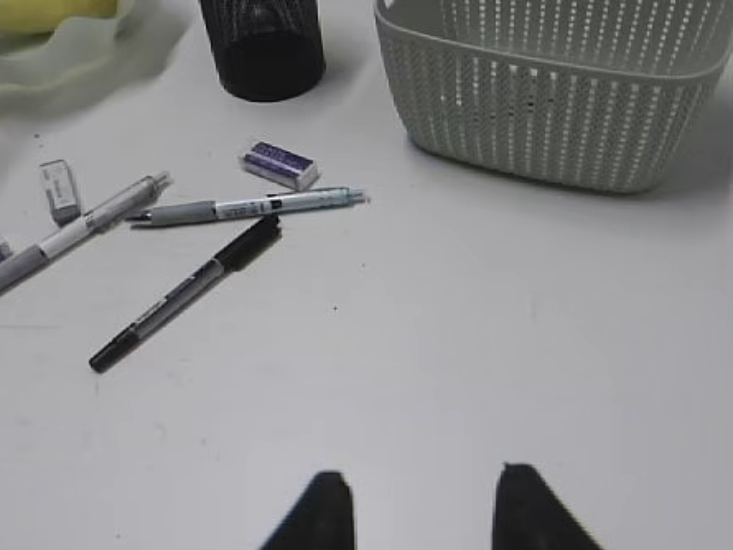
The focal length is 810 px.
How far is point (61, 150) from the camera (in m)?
0.54
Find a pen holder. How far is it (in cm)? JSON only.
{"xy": [267, 45], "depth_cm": 53.6}
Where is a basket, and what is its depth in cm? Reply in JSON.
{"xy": [564, 91], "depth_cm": 44.0}
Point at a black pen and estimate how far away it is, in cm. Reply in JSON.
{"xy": [234, 259], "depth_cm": 46.6}
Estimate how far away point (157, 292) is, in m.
0.46
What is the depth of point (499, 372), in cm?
41.6
